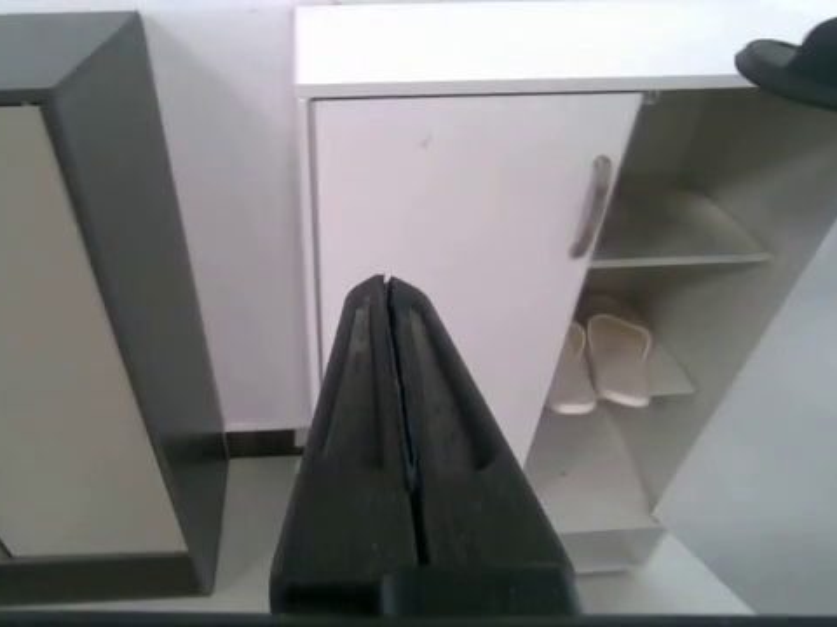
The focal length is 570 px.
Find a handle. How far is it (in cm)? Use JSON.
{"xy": [604, 166], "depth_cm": 41.7}
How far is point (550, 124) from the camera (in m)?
0.398
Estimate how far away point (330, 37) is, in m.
0.464
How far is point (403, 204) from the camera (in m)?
0.431
